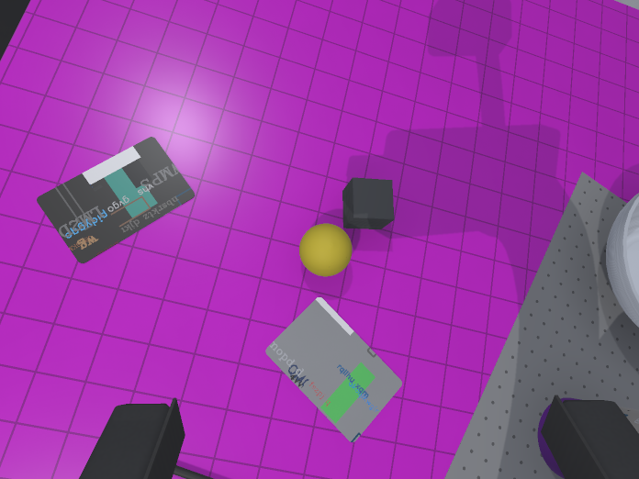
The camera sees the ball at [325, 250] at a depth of 273 mm.
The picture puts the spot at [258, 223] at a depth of 304 mm.
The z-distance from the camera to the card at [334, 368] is 292 mm.
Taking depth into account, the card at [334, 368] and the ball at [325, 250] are 84 mm apart.
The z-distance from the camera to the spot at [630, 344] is 342 mm.
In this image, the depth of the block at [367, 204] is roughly 292 mm.
